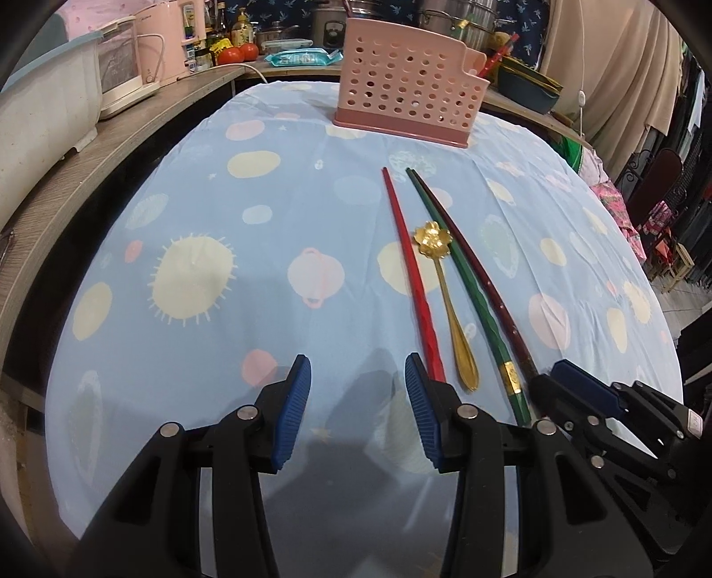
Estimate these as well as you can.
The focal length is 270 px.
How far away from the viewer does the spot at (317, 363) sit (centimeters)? Looks like 13.5 centimeters.
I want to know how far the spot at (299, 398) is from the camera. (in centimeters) The spot at (299, 398) sits about 9.7 centimeters away.
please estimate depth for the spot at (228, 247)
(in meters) Estimated at 0.170 meters.
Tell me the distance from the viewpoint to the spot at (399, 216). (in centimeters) 20.3 centimeters.
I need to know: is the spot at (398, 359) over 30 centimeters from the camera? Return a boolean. false
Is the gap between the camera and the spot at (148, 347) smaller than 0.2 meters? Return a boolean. true
